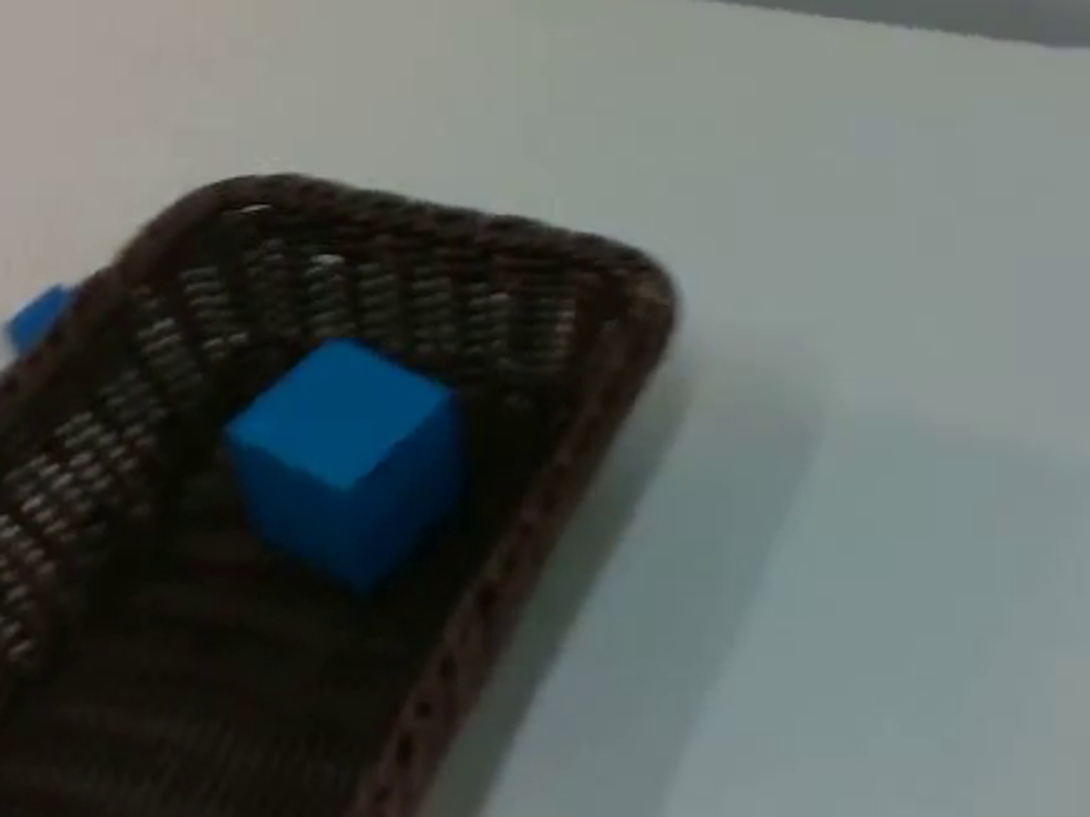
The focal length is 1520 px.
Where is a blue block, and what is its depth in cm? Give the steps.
Location: (348, 455)
Edges: (275, 382), (424, 531)
Span in pixels = sqrt((424 - 275)**2 + (531 - 382)**2) = 211 px
Real span ~ 6.6 cm
Depth = focal length * real span / span in pixels = 1520 * 6.6 / 211 = 47.5 cm
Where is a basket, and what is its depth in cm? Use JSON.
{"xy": [171, 743], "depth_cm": 46.9}
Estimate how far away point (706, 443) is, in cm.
55.7
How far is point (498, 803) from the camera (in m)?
0.46
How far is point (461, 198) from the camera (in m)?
0.66
